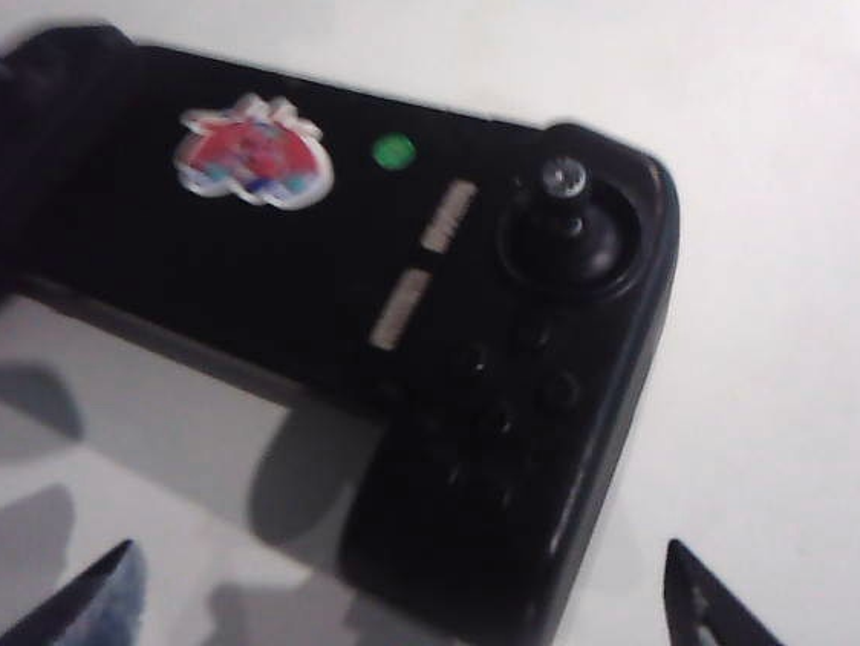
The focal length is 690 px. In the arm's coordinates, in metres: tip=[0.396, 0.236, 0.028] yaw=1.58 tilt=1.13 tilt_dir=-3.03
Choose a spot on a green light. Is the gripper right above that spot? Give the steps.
Green light: pixel (394, 152)
Where the gripper would land: (438, 575)
Error right in the image ≈ -0.017 m
Error up in the image ≈ 0.099 m
Image right, in the arm's axes = (cos(yaw), sin(yaw)) = (cos(1.58), sin(1.58)) = (-0.009, 1.000)
Image up, in the arm's axes = (-sin(yaw), cos(yaw)) = (-1.000, -0.009)
Move = error right × image right + error up × image up = -0.017 × (-0.009, 1.000) + 0.099 × (-1.000, -0.009) = (-0.099, -0.018) m
New position = tip + move = (0.396, 0.236) + (-0.099, -0.018) = (0.297, 0.218) m
Length of the move = √((-0.099)² + (-0.018)²) = 0.101 m
Lined up (within 0.02 m)? 0.101 ≥ 0.02, so no
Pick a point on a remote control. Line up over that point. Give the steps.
Remote control: pixel (459, 271)
Where the gripper would land: (438, 575)
Error right in the image ≈ 0.001 m
Error up in the image ≈ 0.061 m
Image right, in the arm's axes = (cos(yaw), sin(yaw)) = (cos(1.58), sin(1.58)) = (-0.009, 1.000)
Image up, in the arm's axes = (-sin(yaw), cos(yaw)) = (-1.000, -0.009)
Move = error right × image right + error up × image up = 0.001 × (-0.009, 1.000) + 0.061 × (-1.000, -0.009) = (-0.061, 0.000) m
New position = tip + move = (0.396, 0.236) + (-0.061, 0.000) = (0.335, 0.236) m
Length of the move = √((-0.061)² + 0.000²) = 0.061 m
Lined up before the move (within 0.02 m)? 0.061 ≥ 0.02, so no
